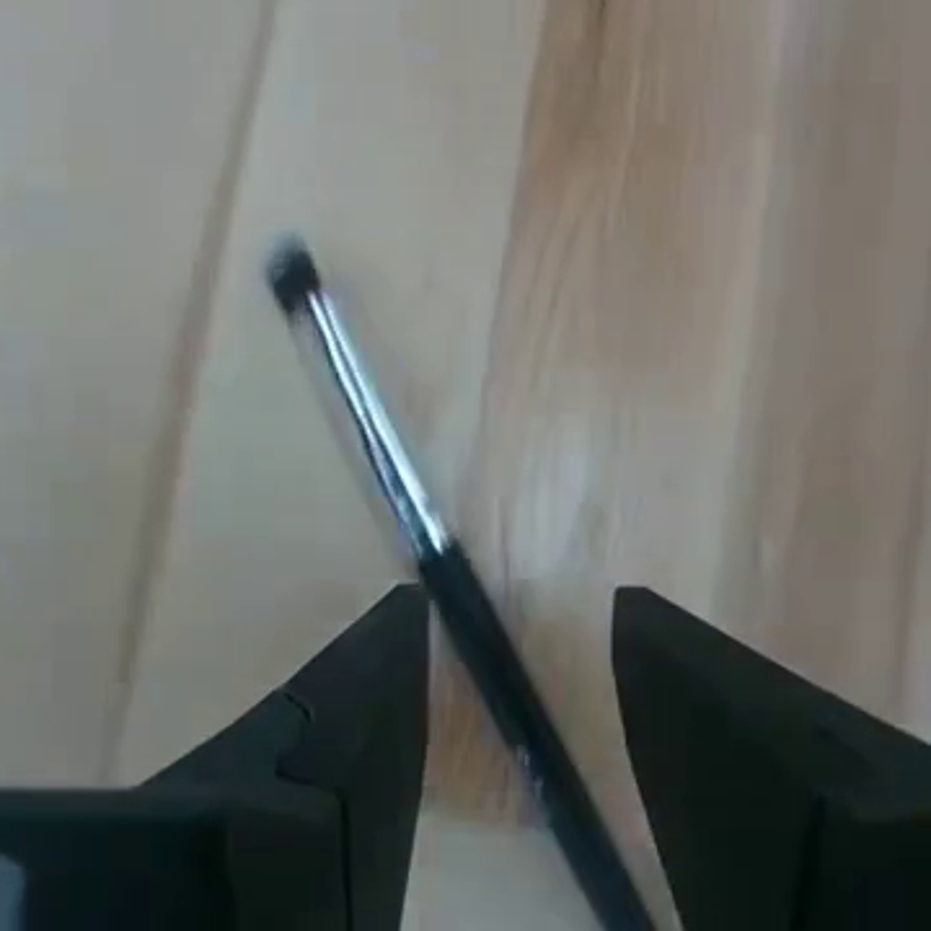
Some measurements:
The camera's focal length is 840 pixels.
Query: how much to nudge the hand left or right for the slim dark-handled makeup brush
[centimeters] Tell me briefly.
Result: Maybe 0.9 centimeters to the left.
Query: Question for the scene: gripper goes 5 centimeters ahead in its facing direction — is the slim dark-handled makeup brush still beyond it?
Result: no
